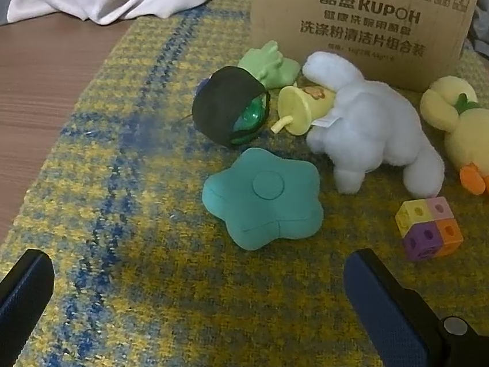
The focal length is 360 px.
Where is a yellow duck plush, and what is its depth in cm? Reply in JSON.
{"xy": [482, 137], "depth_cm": 21.5}
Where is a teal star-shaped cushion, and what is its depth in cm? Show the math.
Position in the image: (264, 197)
Edge pixels: (207, 209), (319, 183)
Apparent size = √((319 - 207)² + (209 - 183)²) = 115 px
True size ≈ 7.8 cm
Depth = focal length · true size / apparent size = 360 · 7.8 / 115 = 24.4 cm
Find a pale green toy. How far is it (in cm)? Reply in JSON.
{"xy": [267, 65], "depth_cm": 31.8}
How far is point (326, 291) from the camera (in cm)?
19.6
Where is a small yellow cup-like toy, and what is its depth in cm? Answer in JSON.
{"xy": [306, 104], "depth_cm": 27.2}
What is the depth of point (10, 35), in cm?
50.8
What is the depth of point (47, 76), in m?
0.398
